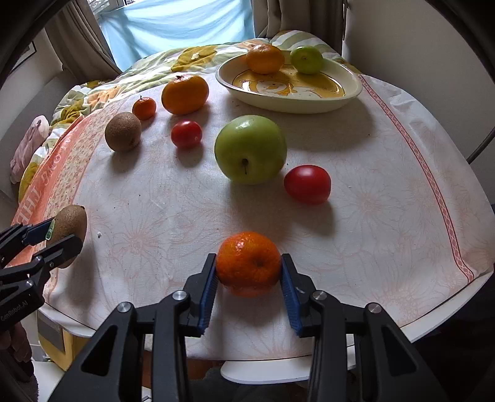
[request] Is the sign of range_to(the small green apple at column 306, row 59) minus range_to(the small mandarin at column 248, row 263) negative or positive?
[reply] positive
[request] Suppose we store range-from-camera for the larger tomato at column 307, row 184 and the small green apple at column 306, row 59. Which gets the maximum of the two ranges, the small green apple at column 306, row 59 or the larger tomato at column 307, row 184?
[reply] the small green apple
